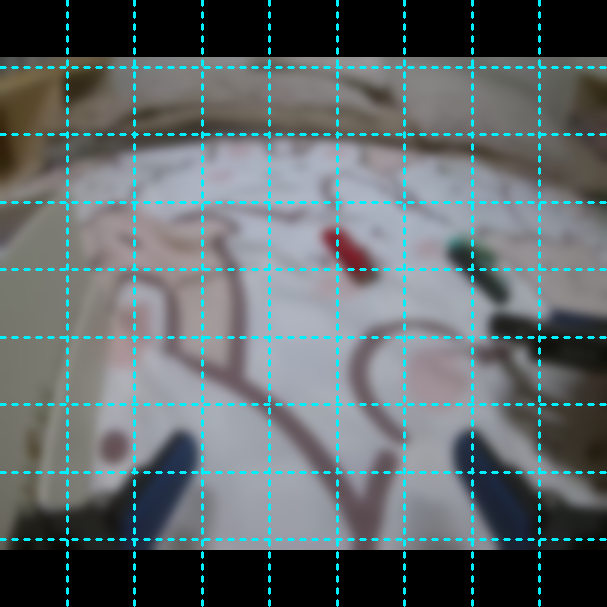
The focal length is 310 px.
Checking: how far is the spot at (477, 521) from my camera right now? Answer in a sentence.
From the look of it, the spot at (477, 521) is 10.6 centimetres from the camera.
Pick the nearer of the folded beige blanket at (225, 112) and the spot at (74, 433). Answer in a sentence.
Depth-wise, of the folded beige blanket at (225, 112) and the spot at (74, 433), the nearer is the spot at (74, 433).
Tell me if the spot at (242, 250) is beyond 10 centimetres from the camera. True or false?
true
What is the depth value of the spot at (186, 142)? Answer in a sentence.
The distance from the camera to the spot at (186, 142) is 58.8 centimetres.
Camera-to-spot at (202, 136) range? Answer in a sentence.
Looking through the camera, the spot at (202, 136) is about 59.0 centimetres away.
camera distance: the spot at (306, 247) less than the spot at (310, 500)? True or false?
false
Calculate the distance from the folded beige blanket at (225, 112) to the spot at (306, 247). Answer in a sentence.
Taking depth into account, the folded beige blanket at (225, 112) and the spot at (306, 247) are 50.7 centimetres apart.
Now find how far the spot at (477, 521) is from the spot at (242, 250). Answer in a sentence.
The spot at (477, 521) lies at a distance from the spot at (242, 250) of about 26.7 centimetres.
